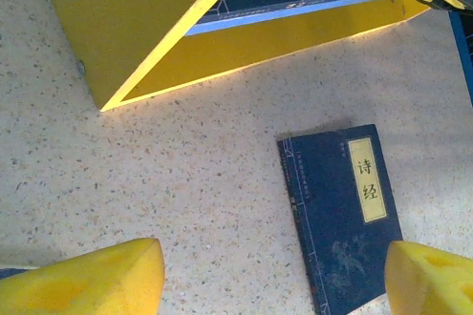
If a marble started at the book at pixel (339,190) and rolled straight toward the right edge of the photo, would it cross the photo's centre line? Format: JSON
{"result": "no"}

If the book were reflected across the gripper in the camera view, which side of the gripper would it end up on, right or left? Format: JSON
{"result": "left"}

